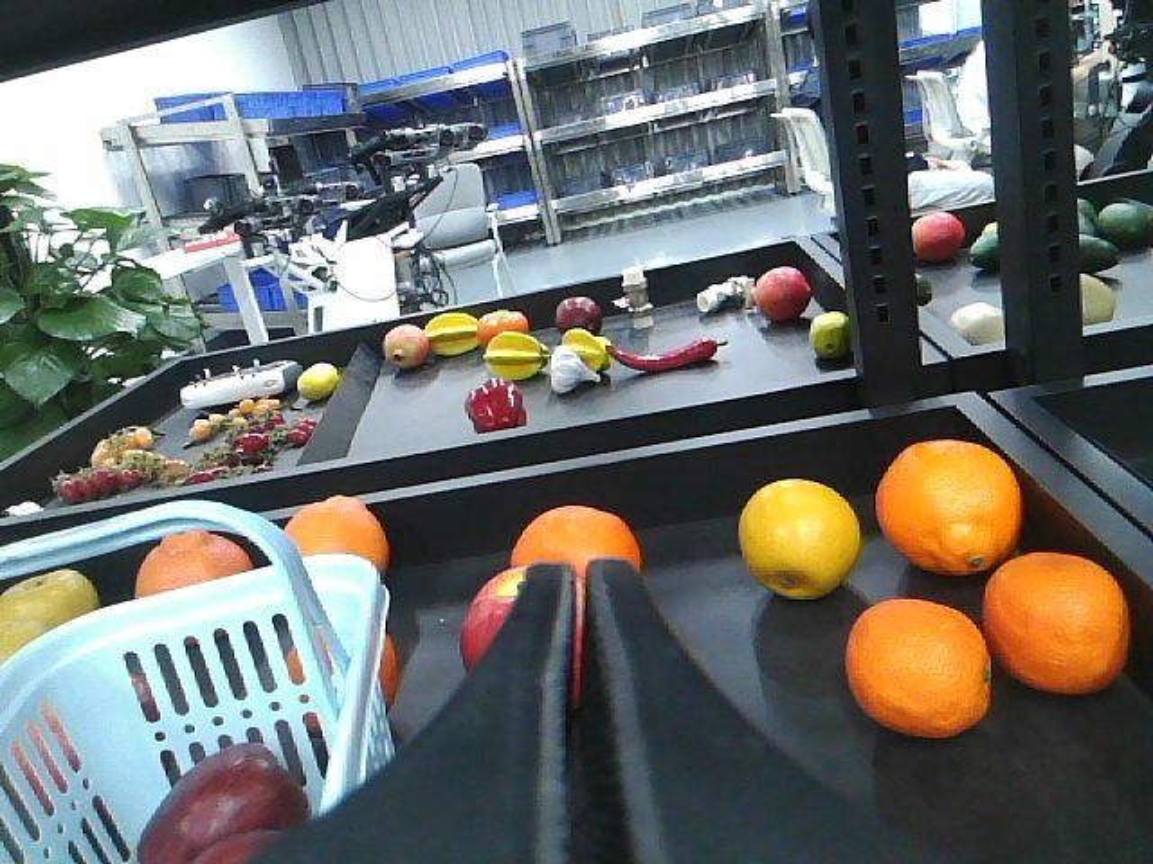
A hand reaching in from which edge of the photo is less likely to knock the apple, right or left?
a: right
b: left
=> b
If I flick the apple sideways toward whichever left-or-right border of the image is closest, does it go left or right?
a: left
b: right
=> b
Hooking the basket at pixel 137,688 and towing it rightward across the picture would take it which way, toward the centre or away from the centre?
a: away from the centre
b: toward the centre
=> b
